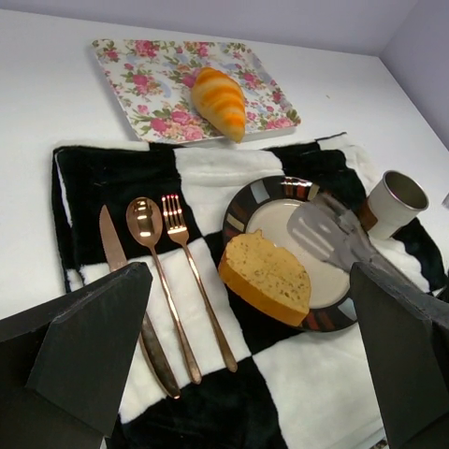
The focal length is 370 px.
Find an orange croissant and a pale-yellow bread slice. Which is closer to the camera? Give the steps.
Orange croissant: at (218, 100), depth ≈ 53.0 cm
Pale-yellow bread slice: at (265, 277), depth ≈ 39.5 cm
Depths: 39.5 < 53.0
Closer: pale-yellow bread slice
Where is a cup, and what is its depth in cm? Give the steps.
Pixel: (395, 202)
Opposite edges: (373, 189), (407, 223)
Size in pixels = √((407 − 373)² + (223 − 189)²) = 48 px
True size ≈ 6.9 cm
Distance = focal length × true size ÷ size in pixels = 370 × 6.9 ÷ 48 = 53.2 cm
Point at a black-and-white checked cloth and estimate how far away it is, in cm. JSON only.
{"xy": [336, 392], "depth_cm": 40.6}
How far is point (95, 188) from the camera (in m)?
0.411
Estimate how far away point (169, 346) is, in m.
0.362
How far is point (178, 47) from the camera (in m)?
0.623
